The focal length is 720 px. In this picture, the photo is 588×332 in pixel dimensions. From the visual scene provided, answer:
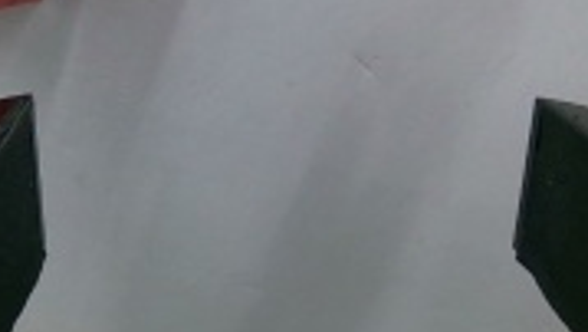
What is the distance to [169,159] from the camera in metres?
0.16

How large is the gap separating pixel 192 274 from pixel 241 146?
0.03 metres

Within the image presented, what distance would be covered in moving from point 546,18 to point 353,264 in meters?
0.07

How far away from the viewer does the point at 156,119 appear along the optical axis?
0.531 feet

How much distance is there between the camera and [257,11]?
15.5 centimetres

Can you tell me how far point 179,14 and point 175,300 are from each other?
0.225ft

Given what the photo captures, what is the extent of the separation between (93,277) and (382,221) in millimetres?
70

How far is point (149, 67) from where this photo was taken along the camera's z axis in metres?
0.16

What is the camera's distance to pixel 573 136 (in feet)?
0.31

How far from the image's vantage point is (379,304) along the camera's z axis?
0.569 feet

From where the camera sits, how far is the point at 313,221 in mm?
168

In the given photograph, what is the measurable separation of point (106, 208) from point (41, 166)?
1.9 cm

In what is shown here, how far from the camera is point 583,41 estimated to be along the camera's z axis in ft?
0.52

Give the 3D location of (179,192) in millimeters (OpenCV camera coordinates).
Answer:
(-27, 6, 166)

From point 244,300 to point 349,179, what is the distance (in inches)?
1.53

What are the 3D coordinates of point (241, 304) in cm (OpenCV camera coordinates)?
(-1.3, 3.3, 17.4)

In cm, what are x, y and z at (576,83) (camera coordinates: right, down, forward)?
(6.0, -1.8, 16.0)

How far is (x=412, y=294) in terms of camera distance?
173mm
